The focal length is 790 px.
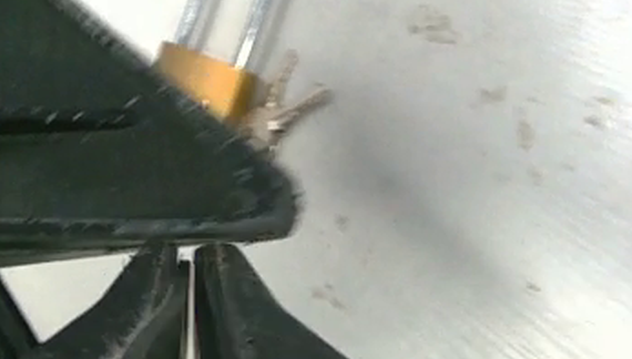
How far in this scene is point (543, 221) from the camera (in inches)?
9.47

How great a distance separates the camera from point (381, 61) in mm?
285

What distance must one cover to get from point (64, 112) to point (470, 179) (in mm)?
149

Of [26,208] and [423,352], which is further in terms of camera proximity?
[423,352]

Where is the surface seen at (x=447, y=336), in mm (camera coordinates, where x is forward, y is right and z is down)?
(254, 39, 48)

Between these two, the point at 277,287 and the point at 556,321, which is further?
the point at 556,321

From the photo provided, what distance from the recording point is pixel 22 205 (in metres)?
0.141

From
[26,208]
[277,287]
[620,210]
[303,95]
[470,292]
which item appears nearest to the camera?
[277,287]

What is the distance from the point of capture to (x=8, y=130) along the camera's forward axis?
14.2 centimetres

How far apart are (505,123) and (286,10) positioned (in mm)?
108

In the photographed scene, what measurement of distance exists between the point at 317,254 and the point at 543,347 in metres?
0.086

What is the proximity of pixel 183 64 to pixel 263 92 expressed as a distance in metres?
0.041

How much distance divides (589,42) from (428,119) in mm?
54

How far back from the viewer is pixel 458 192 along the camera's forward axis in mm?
259

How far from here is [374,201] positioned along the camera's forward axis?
0.913 ft

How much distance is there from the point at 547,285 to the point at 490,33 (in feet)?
0.265

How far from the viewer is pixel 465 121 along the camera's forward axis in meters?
0.261

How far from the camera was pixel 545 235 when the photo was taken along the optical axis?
0.240m

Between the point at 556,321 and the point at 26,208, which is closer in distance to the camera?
the point at 26,208

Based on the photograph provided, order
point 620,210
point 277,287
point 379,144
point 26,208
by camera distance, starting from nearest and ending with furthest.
point 277,287, point 26,208, point 620,210, point 379,144

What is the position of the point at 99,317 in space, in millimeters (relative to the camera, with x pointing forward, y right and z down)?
(100, -28, 18)

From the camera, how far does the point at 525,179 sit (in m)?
0.246

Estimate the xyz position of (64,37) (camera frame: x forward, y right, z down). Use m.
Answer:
(0.147, -0.048, -0.027)
